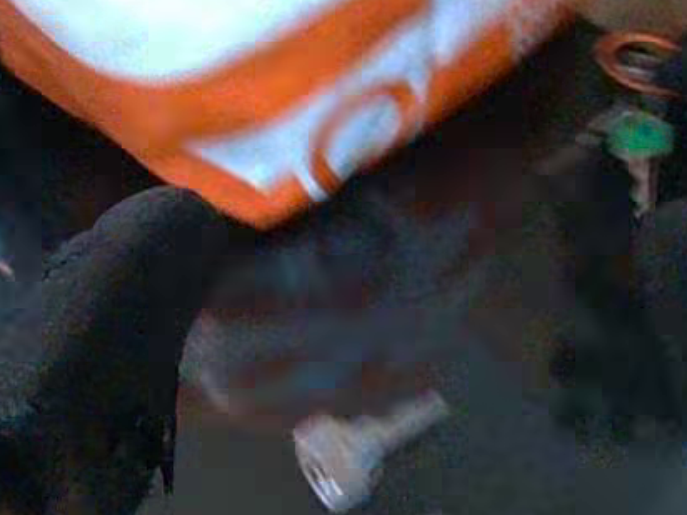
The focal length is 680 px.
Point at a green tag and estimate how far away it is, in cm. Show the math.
Pixel: (637, 134)
Edges: (607, 135), (672, 135)
Span in the image = 672 - 607 = 65 px
Physical span ≈ 3.1 cm
Distance = focal length · physical span / span in the image = 680 · 3.1 / 65 = 32.4 cm
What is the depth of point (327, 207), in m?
0.291
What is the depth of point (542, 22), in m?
0.336
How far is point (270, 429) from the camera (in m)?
0.226
